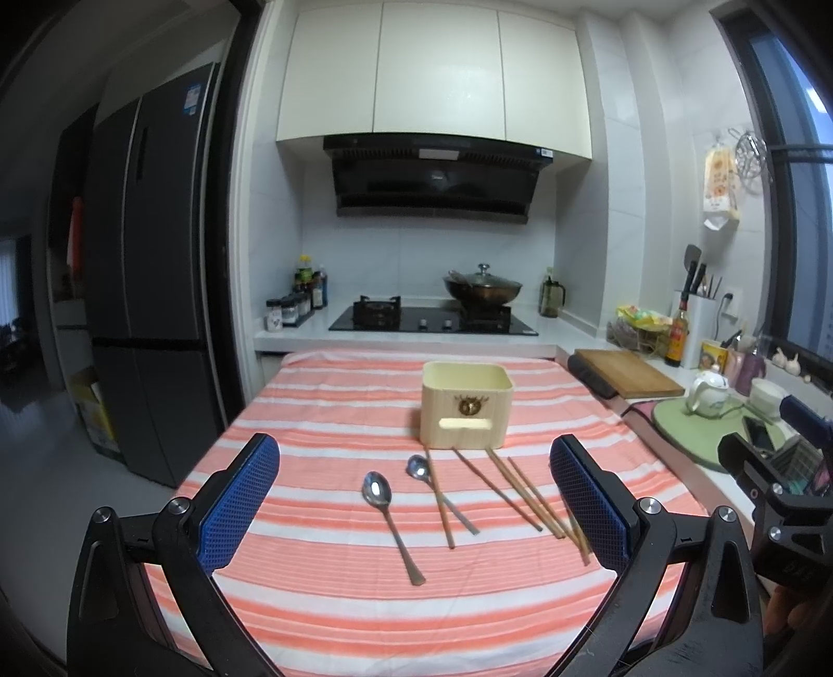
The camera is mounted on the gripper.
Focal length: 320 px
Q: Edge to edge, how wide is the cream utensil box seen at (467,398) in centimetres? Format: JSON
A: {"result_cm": 15.3}
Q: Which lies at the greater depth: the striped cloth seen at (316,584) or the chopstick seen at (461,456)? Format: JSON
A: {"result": "chopstick"}
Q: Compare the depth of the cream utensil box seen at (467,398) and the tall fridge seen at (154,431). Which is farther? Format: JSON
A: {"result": "tall fridge"}
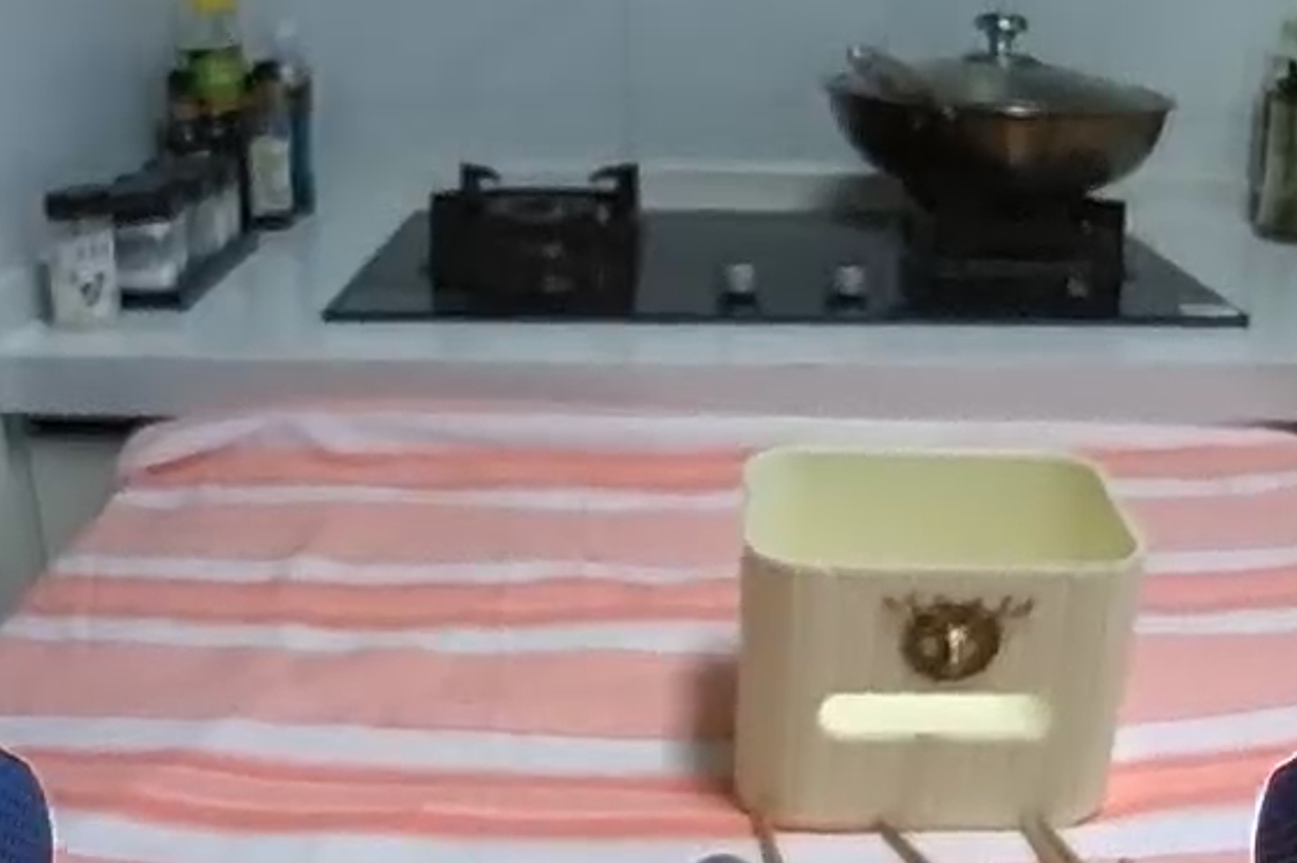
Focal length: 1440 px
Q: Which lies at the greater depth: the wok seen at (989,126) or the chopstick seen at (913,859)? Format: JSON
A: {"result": "wok"}
